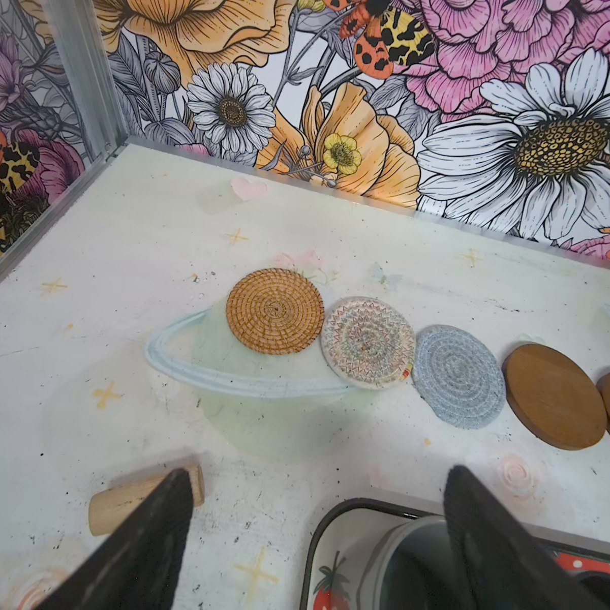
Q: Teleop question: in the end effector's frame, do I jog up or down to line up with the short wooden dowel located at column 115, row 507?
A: down
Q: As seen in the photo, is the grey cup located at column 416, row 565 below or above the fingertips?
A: below
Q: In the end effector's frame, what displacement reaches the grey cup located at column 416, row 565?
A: right: 7.2 cm, down: 18.9 cm and forward: 7.8 cm
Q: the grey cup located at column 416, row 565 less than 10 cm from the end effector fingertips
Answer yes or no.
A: no
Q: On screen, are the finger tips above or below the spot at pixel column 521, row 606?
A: above
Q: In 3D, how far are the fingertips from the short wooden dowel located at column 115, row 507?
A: 22.0 cm
